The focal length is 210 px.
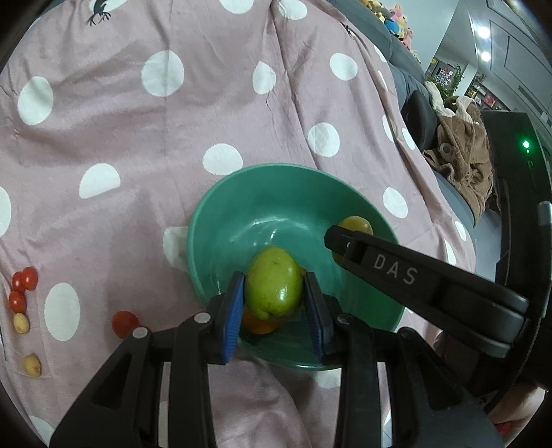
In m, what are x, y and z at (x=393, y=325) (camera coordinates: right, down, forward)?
(0.094, 0.081, 0.138)

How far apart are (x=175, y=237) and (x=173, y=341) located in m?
0.142

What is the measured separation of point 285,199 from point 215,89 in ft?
0.715

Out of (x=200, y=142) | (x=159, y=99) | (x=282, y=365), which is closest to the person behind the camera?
(x=282, y=365)

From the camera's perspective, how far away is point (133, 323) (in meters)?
0.139

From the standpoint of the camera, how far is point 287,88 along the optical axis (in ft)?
1.135

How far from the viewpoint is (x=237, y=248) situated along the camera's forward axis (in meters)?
0.225

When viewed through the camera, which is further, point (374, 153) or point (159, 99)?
point (374, 153)

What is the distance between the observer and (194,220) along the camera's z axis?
15.0 cm

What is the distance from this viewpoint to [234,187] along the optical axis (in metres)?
0.200

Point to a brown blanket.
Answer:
(466, 155)

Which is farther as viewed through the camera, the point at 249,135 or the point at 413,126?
the point at 413,126

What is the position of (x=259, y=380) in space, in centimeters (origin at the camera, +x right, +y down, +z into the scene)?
(-1.3, 11.6, 12.7)

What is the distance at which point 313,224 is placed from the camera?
27.0cm

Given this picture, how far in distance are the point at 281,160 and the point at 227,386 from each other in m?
0.340

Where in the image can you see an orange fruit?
(257, 324)

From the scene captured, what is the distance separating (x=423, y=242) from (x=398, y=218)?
7.0 cm

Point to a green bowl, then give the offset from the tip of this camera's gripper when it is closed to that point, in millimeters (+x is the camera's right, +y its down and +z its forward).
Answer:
(221,221), offset (-54, -39, 73)

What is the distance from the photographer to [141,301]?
0.163 m

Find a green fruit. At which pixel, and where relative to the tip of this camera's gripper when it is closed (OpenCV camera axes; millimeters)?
(273, 284), offset (-1, -6, -31)

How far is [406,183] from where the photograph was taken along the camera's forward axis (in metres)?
0.395
